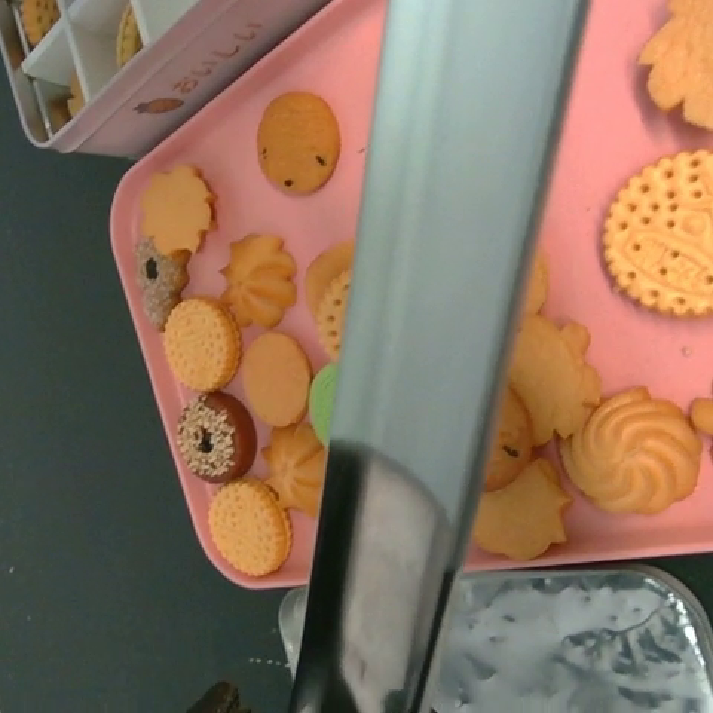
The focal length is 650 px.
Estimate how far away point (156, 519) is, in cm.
37.8
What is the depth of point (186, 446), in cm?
32.2
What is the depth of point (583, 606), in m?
0.227
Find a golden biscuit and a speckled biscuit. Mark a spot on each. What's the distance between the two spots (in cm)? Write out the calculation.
Golden biscuit: at (700, 222), depth ≈ 18.0 cm
Speckled biscuit: at (201, 330), depth ≈ 31.3 cm
Offset in the image plane ≈ 16.5 cm
Depth offset = 31.3 - 18.0 = 13.3 cm
Distance = √(offset in the image plane² + depth offset²) = √(16.5² + 13.3²) = 21.2 cm
